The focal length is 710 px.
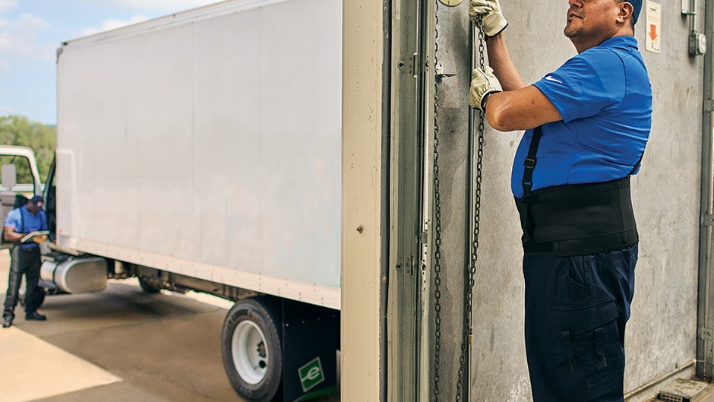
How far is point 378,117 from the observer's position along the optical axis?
8.62 ft

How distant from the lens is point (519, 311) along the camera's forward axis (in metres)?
3.16

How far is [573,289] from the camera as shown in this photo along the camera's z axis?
2.36m

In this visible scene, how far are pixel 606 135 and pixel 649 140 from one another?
1.64 m

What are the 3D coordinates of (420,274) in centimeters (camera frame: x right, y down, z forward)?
(24, 28, 265)

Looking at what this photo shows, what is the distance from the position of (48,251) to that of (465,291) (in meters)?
7.26

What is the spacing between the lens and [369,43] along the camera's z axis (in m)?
2.65

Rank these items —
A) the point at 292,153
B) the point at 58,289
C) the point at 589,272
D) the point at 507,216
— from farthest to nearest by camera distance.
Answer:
the point at 58,289 > the point at 292,153 > the point at 507,216 > the point at 589,272

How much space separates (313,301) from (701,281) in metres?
2.52

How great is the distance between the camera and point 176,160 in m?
6.02

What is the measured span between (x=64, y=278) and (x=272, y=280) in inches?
156

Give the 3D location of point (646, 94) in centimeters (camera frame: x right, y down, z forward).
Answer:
(104, -38, 244)

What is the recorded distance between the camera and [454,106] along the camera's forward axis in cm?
276

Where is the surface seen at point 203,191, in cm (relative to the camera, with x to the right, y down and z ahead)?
(-118, -8, 570)

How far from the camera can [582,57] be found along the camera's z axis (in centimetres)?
231

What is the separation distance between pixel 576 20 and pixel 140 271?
6008 millimetres

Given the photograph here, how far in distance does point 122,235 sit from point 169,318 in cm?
204

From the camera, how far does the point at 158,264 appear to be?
20.9ft

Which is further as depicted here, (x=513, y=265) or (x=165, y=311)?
(x=165, y=311)

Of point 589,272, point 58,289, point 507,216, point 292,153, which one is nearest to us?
point 589,272

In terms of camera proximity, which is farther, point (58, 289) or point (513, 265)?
point (58, 289)

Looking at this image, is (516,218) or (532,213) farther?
(516,218)

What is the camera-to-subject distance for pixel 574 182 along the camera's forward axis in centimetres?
241
